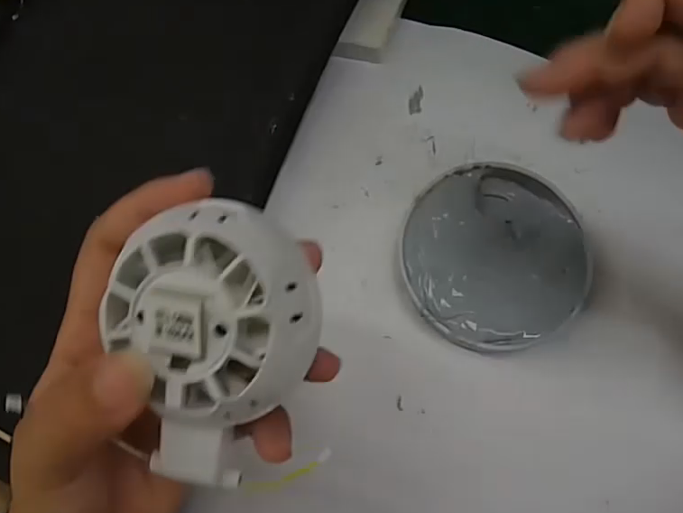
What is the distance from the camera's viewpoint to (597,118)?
0.520ft

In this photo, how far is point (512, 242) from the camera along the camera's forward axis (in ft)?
0.921

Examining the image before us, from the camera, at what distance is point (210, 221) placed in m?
0.140

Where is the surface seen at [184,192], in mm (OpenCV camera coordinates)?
(-45, -19, 154)

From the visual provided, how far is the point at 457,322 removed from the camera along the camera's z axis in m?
0.266

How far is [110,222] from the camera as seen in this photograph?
0.157 meters

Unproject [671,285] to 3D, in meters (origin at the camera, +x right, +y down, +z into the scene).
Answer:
(0.184, 0.011, 0.272)

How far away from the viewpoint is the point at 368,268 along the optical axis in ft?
0.973

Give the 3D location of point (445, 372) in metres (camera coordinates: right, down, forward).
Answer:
(0.053, 0.059, 0.274)

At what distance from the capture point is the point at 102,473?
15.1 cm

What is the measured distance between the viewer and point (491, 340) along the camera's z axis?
263 millimetres

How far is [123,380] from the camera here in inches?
4.94
